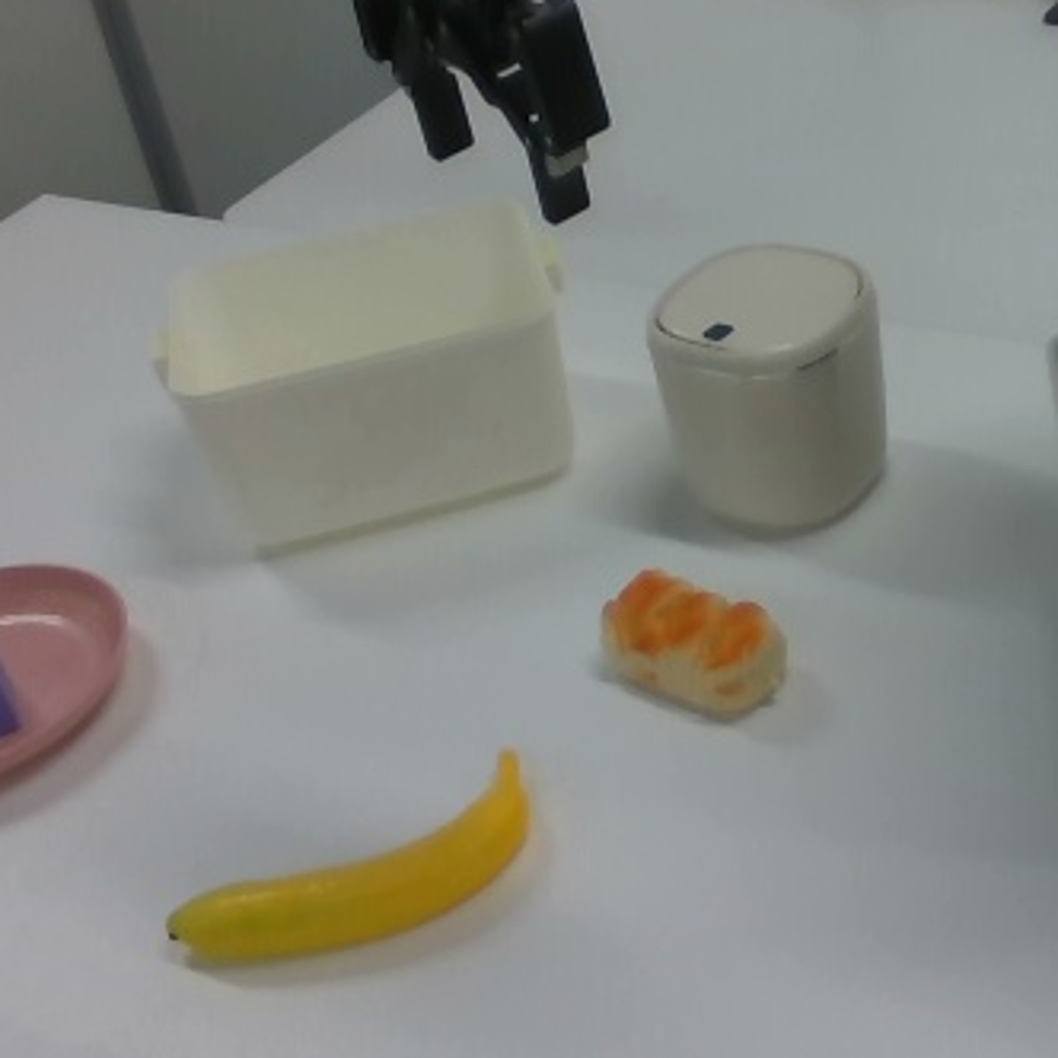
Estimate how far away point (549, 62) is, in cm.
77.0
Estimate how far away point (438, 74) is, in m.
0.874
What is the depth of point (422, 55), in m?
0.847
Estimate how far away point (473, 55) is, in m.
0.794
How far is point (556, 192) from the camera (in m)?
0.822
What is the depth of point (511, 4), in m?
0.778
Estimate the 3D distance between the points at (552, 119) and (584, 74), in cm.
2.3
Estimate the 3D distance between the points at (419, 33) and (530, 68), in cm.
8.0
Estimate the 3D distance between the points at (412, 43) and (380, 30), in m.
0.043
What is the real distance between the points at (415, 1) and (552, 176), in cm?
9.3
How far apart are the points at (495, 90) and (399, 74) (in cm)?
9.1
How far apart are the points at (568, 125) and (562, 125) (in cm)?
0.6
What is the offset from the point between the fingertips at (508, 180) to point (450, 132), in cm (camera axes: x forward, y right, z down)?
2.2, -3.0, -2.5
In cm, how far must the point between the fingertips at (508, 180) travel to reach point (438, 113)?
4.9
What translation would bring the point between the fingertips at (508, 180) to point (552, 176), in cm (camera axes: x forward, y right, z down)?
-5.1, 2.7, 0.5
